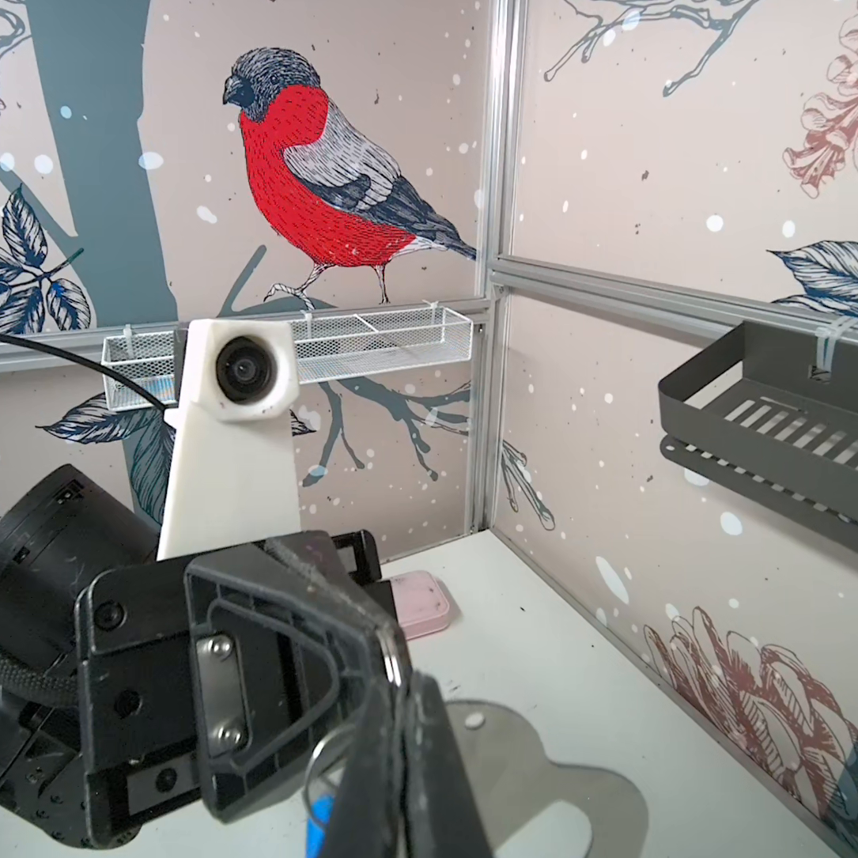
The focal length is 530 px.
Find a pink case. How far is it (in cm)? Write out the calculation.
Position in the image: (424, 612)
Edges: (411, 572), (429, 632)
Span in pixels = √((429 - 411)² + (632 - 572)²) = 63 px
Actual span ≈ 8.3 cm
Distance = focal length · actual span / span in pixels = 530 · 8.3 / 63 = 69.8 cm
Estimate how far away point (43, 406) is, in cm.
62.2
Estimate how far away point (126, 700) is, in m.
0.152
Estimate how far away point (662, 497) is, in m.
0.643
